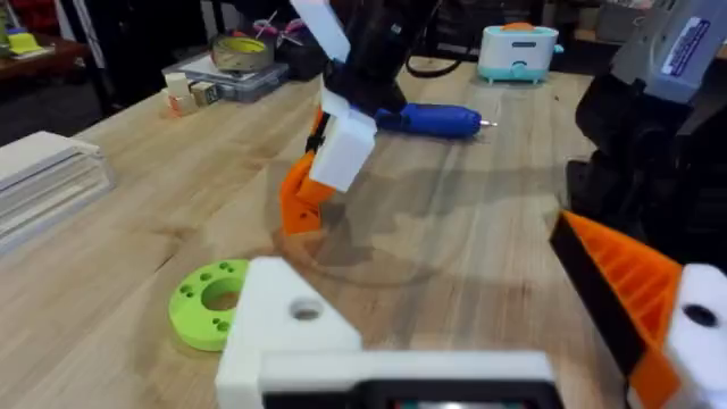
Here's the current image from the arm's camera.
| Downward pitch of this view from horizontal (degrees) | 36° |
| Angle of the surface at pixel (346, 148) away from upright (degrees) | 12° |
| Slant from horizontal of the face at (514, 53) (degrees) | 88° |
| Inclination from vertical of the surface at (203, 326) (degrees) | 89° |
